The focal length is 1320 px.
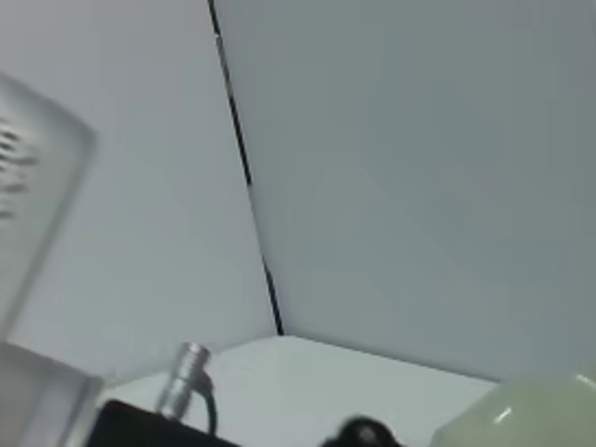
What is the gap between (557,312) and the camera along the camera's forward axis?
71.7cm

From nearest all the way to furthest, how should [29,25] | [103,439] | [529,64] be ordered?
[103,439] → [529,64] → [29,25]

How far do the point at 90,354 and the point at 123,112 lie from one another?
0.173 meters

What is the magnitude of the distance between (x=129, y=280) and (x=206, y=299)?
0.063m

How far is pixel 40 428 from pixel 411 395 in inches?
18.60

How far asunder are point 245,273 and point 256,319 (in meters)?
0.037

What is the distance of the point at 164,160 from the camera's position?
957 mm

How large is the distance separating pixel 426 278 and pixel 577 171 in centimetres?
17.4

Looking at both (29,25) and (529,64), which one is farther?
(29,25)

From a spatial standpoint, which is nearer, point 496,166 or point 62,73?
point 496,166

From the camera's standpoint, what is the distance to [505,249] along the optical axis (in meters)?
0.741

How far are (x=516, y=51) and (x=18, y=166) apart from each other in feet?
1.375

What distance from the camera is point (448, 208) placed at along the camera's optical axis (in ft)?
2.554

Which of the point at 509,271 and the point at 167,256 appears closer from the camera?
the point at 509,271

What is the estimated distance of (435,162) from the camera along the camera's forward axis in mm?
776

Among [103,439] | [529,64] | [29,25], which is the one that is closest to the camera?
[103,439]

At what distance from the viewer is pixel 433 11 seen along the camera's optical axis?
73.7 cm

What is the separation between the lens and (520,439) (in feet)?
1.891

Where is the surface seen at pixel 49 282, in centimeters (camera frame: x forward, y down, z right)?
(92.5, 4.1, -17.1)

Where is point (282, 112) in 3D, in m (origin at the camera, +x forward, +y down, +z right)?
(0.919, -0.077, -0.010)

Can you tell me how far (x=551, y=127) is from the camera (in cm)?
67.8

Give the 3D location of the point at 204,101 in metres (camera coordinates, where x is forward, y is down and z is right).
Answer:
(0.967, -0.088, -0.068)

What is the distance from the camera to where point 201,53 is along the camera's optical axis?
962 mm
